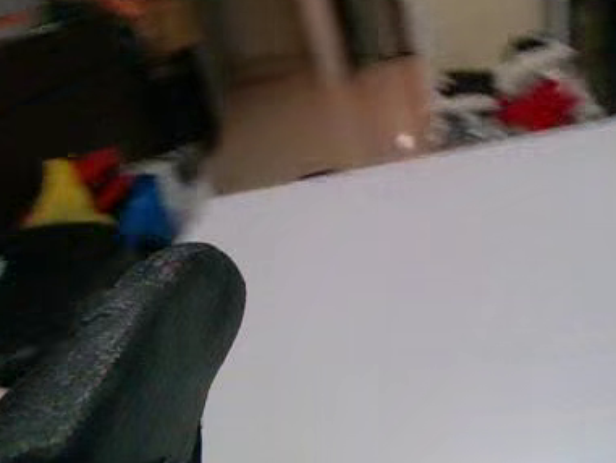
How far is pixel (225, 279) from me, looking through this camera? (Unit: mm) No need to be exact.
~98 mm.
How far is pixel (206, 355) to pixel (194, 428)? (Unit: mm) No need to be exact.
~9 mm.
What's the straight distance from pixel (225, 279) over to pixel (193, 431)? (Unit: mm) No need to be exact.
~22 mm.
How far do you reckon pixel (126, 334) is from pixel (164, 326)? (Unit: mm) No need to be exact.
~5 mm.
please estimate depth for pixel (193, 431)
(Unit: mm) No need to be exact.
~87 mm.
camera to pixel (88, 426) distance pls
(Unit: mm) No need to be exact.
~64 mm.
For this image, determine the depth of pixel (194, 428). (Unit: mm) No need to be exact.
~87 mm.
